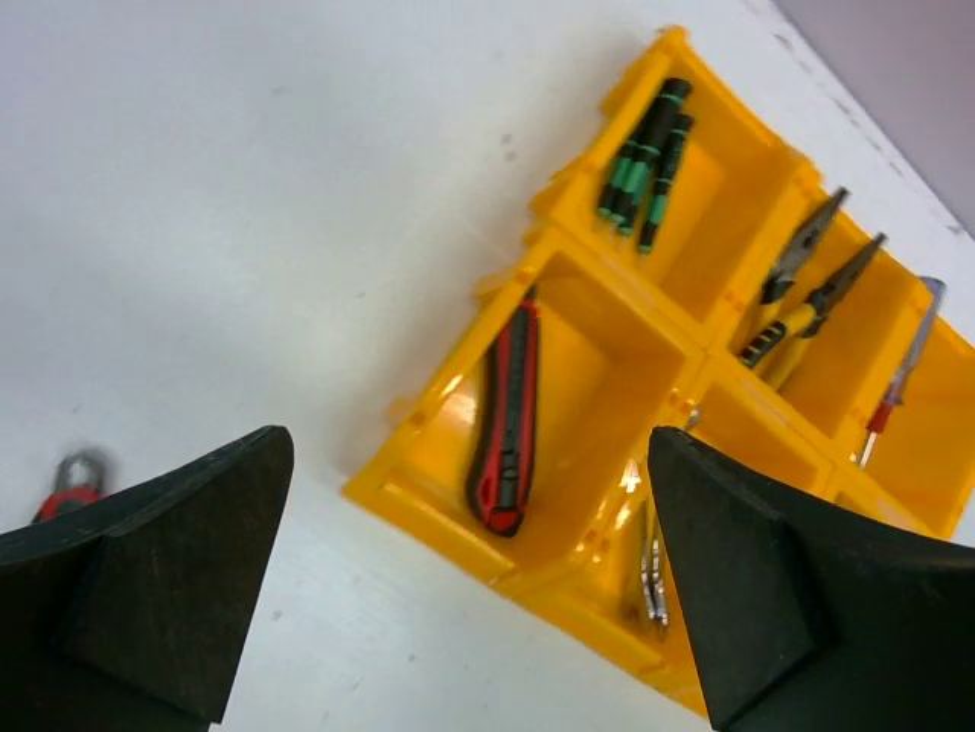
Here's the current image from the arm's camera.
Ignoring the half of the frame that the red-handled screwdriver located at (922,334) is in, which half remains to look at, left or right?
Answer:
Left
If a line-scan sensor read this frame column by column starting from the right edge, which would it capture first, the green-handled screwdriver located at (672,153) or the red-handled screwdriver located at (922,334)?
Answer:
The red-handled screwdriver
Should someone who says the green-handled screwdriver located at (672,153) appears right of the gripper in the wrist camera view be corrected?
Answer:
No
